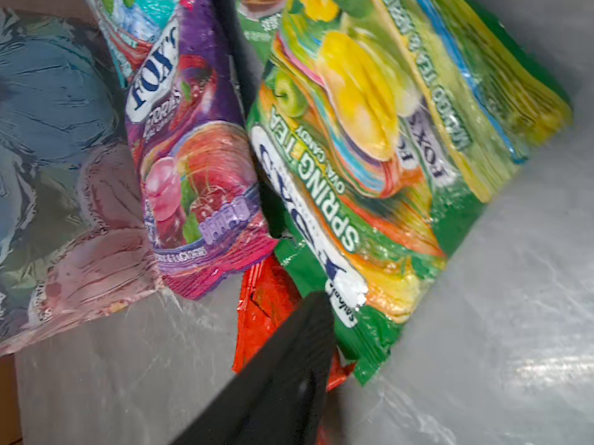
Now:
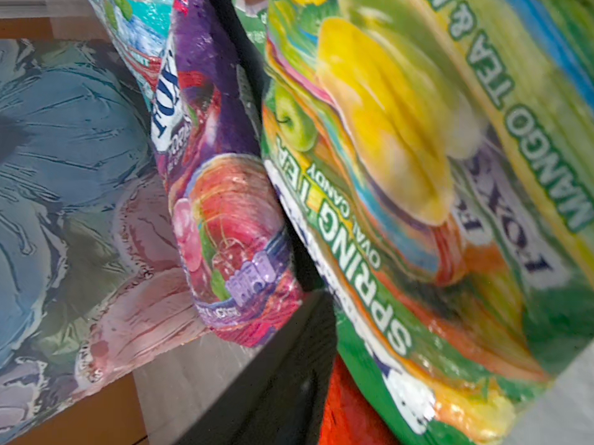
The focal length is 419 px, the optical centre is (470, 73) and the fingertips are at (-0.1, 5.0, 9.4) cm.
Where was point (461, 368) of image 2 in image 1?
[390, 252]
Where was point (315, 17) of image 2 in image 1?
[322, 29]
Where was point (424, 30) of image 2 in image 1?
[394, 44]
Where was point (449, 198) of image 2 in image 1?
[395, 142]
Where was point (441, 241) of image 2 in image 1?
[387, 170]
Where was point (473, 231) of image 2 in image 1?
[407, 161]
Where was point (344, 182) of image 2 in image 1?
[324, 137]
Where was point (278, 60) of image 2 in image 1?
[285, 53]
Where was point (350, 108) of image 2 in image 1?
[336, 88]
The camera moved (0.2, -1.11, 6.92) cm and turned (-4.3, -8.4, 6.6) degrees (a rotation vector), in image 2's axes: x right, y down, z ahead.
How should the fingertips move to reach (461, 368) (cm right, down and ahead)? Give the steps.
Same point in image 1: (390, 252)
Lens distortion: small
Corrected for the turn = (390, 252) rotated by (4.3, 8.4, -6.6) degrees = (472, 218)
Parallax in y = 218 - 368 = -150 px
Pixels from centre = 218 - 73 = 145 px
Depth = (focal length * move down - pixels from centre * move ahead) / parallax = (419 * (-1.11) - 145 * 6.92) / (-150) = (-465.09 - 1003.4) / (-150) = -1468.49 / (-150) = 9.8 cm
Right of the camera ~ -0.2 cm
Down from the camera ~ 6.4 cm
Offset = (right, down, depth) - fingertips = (-0.2, 6.4, 9.8) - (-0.1, 5.0, 9.4) = (-0.1, 1.4, 0.4) cm
Would closing now pinch that exact spot? maybe
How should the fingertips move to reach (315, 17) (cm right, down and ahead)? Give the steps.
Same point in image 1: (322, 29)
Lens distortion: small
Corrected for the turn = (322, 29) rotated by (4.3, 8.4, -6.6) degrees = (381, 13)
Parallax in x = 381 - 315 = 66 px
Pixels from centre = 381 - 470 = -89 px
Depth = (focal length * move right - pixels from centre * move ahead) / parallax = (419 * 0.2 - (-89) * 6.92) / 66 = (83.8 - (-615.88)) / 66 = 699.68 / 66 = 10.6 cm
Right of the camera = (x - centre x) * depth / focal length = (315 - 470) * 10.6 / 419 = -3.9 cm
Down from the camera = (y - centre y) * depth / focal length = (17 - 73) * 10.6 / 419 = -1.4 cm
Offset = (right, down, depth) - fingertips = (-3.9, -1.4, 10.6) - (-0.1, 5.0, 9.4) = (-3.8, -6.4, 1.2) cm
Would closing now pinch that exact spot? no
